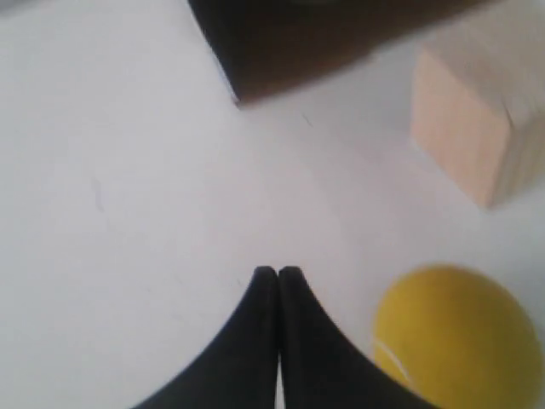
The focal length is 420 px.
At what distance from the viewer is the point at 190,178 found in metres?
0.274

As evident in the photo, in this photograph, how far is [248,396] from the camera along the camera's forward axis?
6.1 cm

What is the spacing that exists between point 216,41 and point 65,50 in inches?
8.44

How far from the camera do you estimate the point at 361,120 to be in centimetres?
27.4

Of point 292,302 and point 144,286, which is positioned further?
point 144,286

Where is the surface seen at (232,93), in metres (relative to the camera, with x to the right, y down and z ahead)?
(-0.026, -0.062, 0.281)

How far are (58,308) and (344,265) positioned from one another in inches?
6.30

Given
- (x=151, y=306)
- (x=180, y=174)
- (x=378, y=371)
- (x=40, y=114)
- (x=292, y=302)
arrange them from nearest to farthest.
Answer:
(x=378, y=371) < (x=292, y=302) < (x=151, y=306) < (x=180, y=174) < (x=40, y=114)

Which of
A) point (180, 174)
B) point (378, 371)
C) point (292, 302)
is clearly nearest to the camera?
point (378, 371)

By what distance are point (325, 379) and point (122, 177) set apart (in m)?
0.248

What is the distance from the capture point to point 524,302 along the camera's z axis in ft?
0.622

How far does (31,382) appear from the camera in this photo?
21.4 centimetres

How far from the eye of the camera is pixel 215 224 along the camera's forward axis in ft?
0.817

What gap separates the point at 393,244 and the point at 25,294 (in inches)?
8.28

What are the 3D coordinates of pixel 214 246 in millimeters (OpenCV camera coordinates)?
(-33, 35, 240)

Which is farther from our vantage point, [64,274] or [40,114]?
[40,114]

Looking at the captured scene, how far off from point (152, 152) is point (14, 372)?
15.1cm

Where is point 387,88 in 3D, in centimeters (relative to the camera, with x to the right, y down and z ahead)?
(7.9, -6.6, 28.6)

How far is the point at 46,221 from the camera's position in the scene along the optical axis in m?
0.276

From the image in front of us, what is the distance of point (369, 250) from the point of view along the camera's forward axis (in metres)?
0.221

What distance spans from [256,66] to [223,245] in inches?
5.72

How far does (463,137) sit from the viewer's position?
0.668 feet

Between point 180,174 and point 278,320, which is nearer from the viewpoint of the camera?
point 278,320
